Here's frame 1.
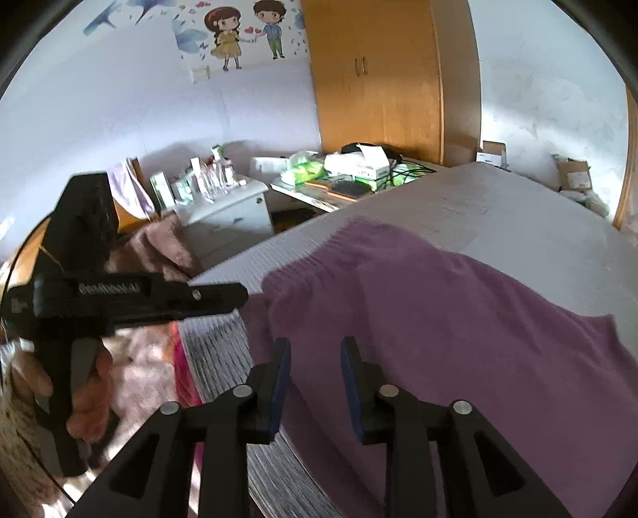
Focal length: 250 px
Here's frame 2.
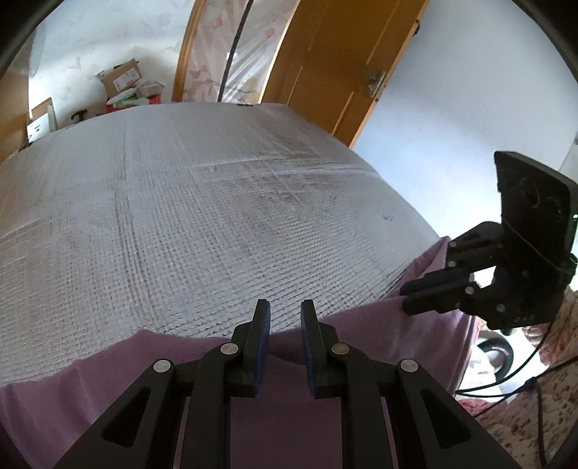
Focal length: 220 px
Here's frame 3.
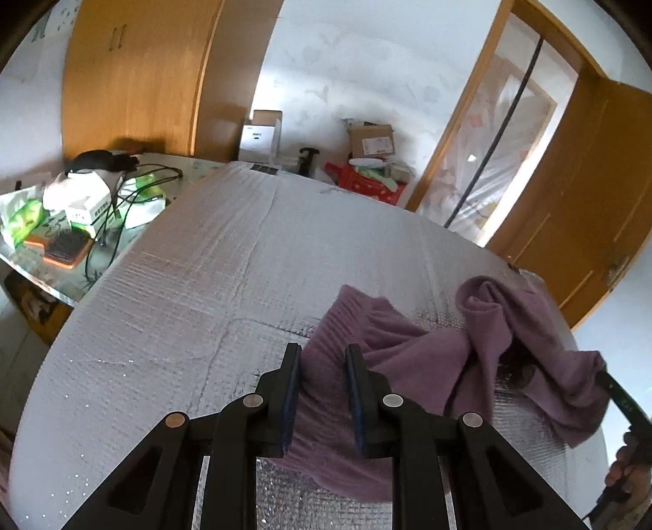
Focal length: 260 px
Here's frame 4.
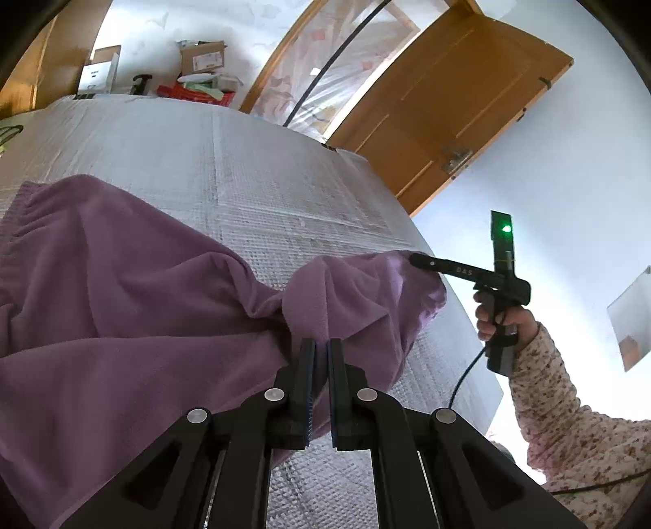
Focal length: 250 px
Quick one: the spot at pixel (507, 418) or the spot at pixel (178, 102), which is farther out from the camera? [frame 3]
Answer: The spot at pixel (178, 102).
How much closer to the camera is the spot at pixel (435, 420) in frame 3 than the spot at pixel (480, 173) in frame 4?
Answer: 104.8 centimeters.
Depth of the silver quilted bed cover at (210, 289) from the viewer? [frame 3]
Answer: About 22.3 centimeters.
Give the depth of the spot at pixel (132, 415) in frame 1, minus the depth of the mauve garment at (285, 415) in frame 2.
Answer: 34.5 centimeters.
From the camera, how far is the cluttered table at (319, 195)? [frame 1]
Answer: About 69.3 centimeters.
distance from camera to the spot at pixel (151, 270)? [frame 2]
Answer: About 16.0 centimeters.
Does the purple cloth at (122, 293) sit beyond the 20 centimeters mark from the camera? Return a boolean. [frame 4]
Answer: False
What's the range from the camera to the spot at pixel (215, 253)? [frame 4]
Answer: About 19.1 centimeters.
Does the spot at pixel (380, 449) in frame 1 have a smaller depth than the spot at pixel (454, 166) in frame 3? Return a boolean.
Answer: True
